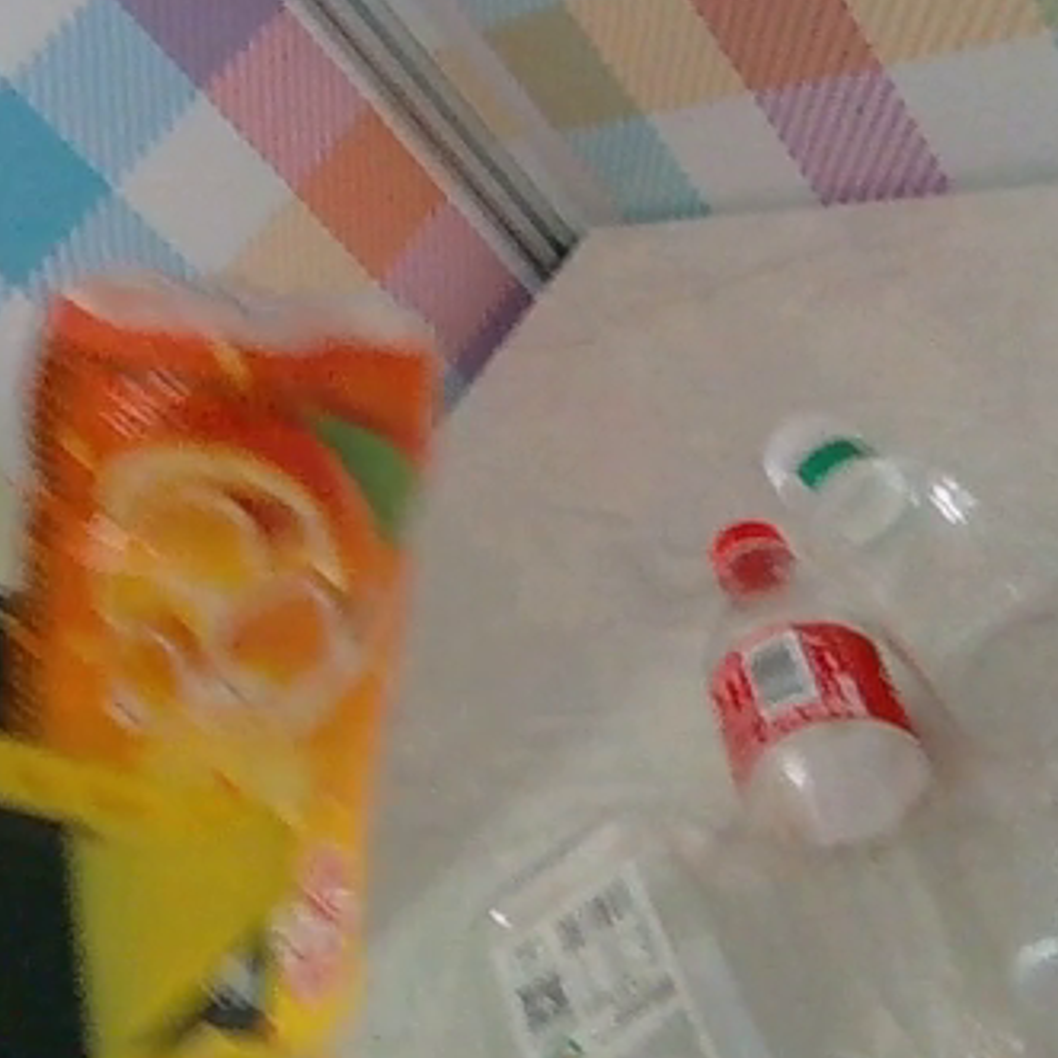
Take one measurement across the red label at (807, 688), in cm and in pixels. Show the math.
Actual span ≈ 5.7 cm
Endpoints: (716, 714), (882, 668)
Span in pixels = √((882 − 716)² + (714 − 668)²) = 172 px
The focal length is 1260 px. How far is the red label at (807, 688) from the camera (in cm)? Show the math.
Depth = focal length × actual span / span in pixels = 1260 × 5.7 / 172 = 41.8 cm
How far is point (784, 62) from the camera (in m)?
0.657
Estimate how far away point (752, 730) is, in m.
0.409
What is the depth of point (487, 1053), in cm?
46.5
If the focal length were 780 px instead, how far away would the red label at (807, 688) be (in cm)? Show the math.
Depth = focal length × actual span / span in pixels = 780 × 5.7 / 172 = 25.8 cm
